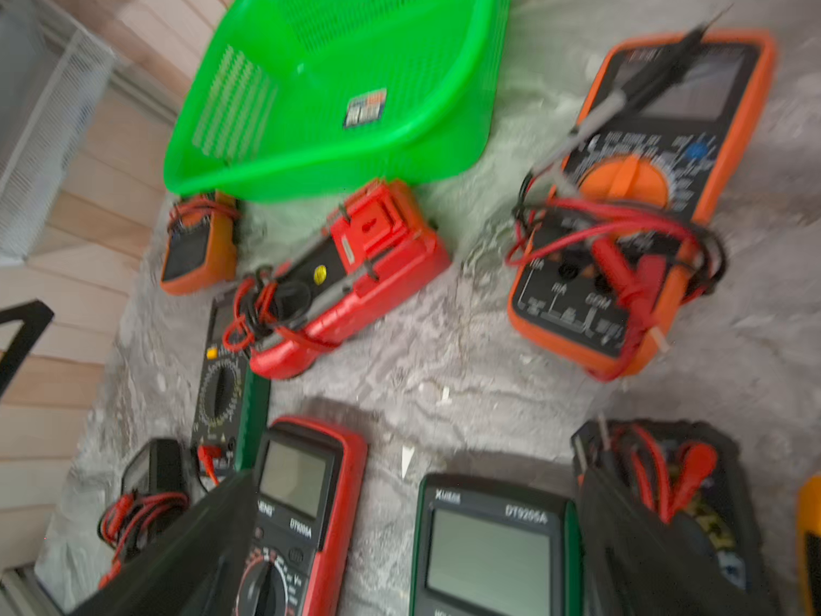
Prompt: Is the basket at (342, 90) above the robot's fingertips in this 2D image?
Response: yes

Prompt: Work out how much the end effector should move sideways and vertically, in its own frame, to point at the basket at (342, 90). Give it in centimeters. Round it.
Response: 10 centimeters to the left / 9 centimeters up

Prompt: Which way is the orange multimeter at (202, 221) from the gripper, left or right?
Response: left

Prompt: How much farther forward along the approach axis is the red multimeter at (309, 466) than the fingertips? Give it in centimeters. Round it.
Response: 11 centimeters

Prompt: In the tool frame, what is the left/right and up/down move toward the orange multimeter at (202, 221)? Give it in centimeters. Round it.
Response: 27 centimeters to the left / 4 centimeters down

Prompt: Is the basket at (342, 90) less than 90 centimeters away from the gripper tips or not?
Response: yes

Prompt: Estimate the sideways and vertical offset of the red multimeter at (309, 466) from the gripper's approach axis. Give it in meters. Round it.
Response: 0.08 meters to the left / 0.13 meters down

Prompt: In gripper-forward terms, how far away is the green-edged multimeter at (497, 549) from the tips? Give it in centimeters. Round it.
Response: 5 centimeters

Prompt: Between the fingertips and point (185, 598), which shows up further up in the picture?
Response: the fingertips

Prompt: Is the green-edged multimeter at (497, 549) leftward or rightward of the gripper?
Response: right

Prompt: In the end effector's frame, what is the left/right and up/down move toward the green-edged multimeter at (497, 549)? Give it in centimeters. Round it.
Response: 4 centimeters to the right / 11 centimeters down

